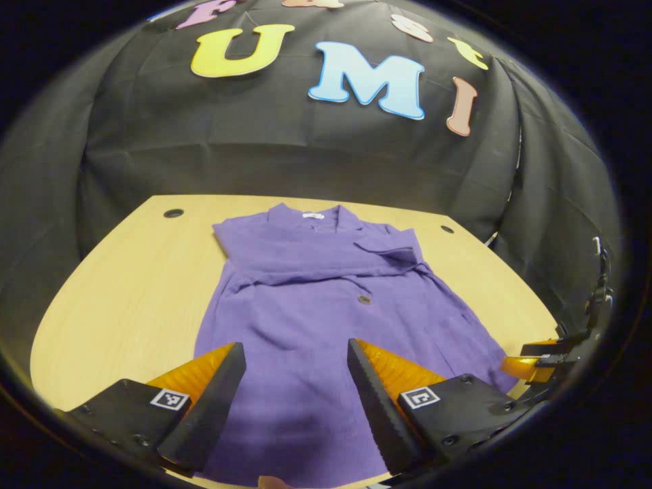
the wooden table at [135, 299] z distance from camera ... 22.2 centimeters.
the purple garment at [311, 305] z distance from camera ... 28.8 centimeters.
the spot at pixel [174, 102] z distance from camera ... 44.9 centimeters.
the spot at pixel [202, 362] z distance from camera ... 9.4 centimeters.
